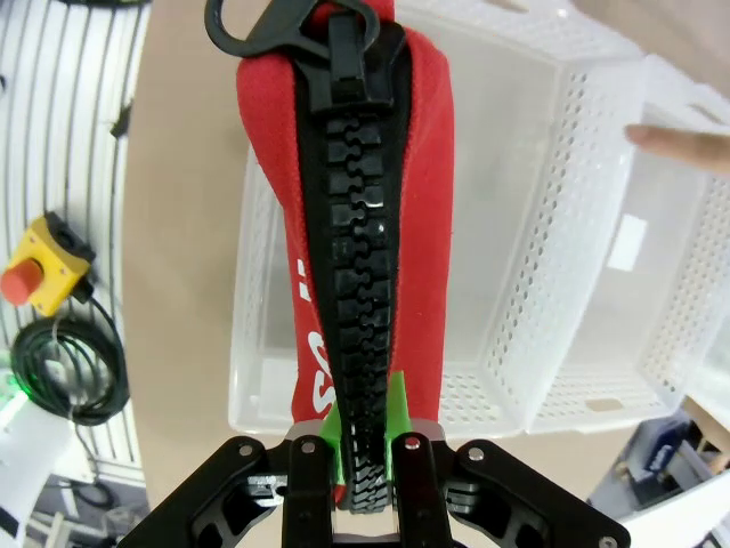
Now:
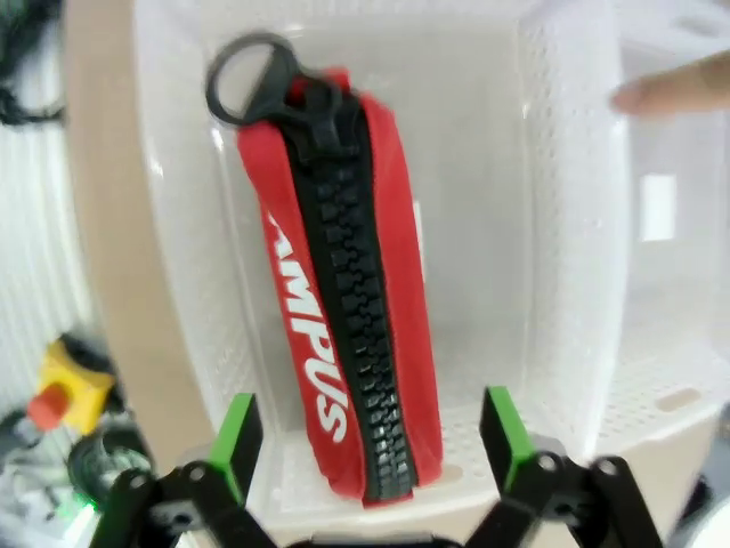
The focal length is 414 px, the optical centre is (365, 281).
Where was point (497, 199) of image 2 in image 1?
[506, 194]
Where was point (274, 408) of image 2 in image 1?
[263, 327]
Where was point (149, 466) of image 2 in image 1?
[98, 360]
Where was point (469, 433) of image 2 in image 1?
hidden
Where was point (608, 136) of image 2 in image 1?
[614, 174]
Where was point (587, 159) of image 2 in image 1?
[591, 186]
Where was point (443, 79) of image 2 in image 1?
[495, 84]
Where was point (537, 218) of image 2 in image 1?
[532, 219]
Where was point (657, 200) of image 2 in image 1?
[628, 236]
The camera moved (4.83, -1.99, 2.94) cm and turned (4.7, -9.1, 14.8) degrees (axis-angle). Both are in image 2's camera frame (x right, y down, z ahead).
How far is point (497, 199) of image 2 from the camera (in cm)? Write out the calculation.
Same point in image 1: (506, 194)
Lens distortion: small
Without the rotation = (506, 194) rotated by (-4.7, 9.1, -14.8) degrees = (555, 181)
Disparity in x = 555 - 497 = 58 px
Pixels from centre = 555 - 365 = 190 px
Depth = (focal length * move right - pixels from centre * move ahead) / disparity = (414 * 4.83 - 190 * 2.94) / 58 = (1999.62 - 558.6) / 58 = 1441.02 / 58 = 24.8 cm
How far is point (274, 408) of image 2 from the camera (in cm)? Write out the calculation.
Same point in image 1: (263, 327)
Lens distortion: small
Without the rotation = (263, 327) rotated by (-4.7, 9.1, -14.8) degrees = (348, 376)
Disparity in x = 348 - 274 = 74 px
Pixels from centre = 348 - 365 = -17 px
Depth = (focal length * move right - pixels from centre * move ahead) / disparity = (414 * 4.83 - (-17) * 2.94) / 74 = (1999.62 - (-49.98)) / 74 = 2049.6 / 74 = 27.7 cm
